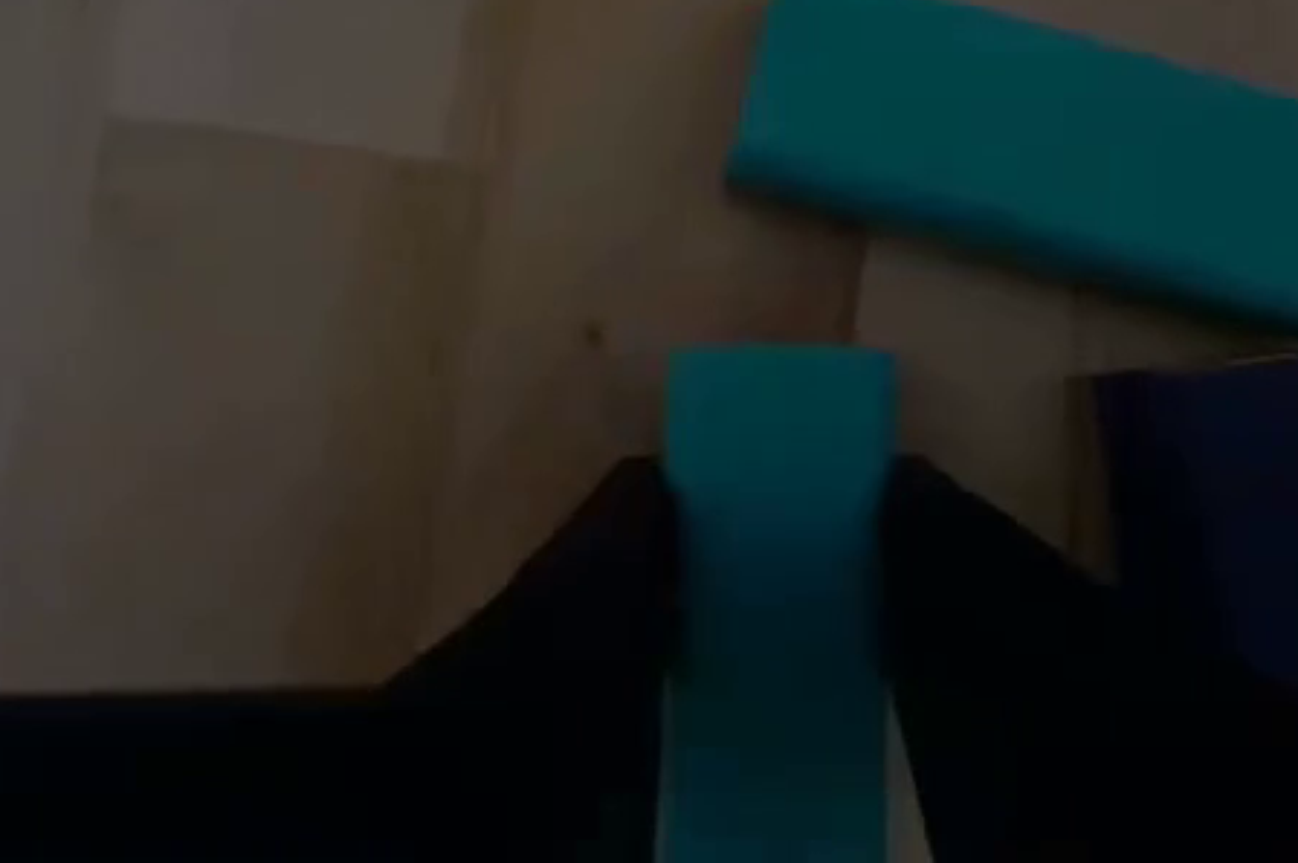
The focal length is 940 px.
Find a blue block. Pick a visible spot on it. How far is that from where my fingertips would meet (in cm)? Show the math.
Where the fingertips would meet: pixel (786, 514), depth ≈ 11.0 cm
Blue block: pixel (954, 123), depth ≈ 9.3 cm
Forward = object depth − fingertip depth = 9.3 − 11.0 = -1.7 cm
Right of the fingertips ≈ 1.5 cm
Down from the fingertips ≈ -4.2 cm
Straight-line distance = √(forward² + right² + down²) = √((-1.7)² + 1.5² + (-4.2)²) = 4.8 cm
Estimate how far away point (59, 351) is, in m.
0.10
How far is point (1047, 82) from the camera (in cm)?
9.3
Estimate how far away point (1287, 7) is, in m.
0.11
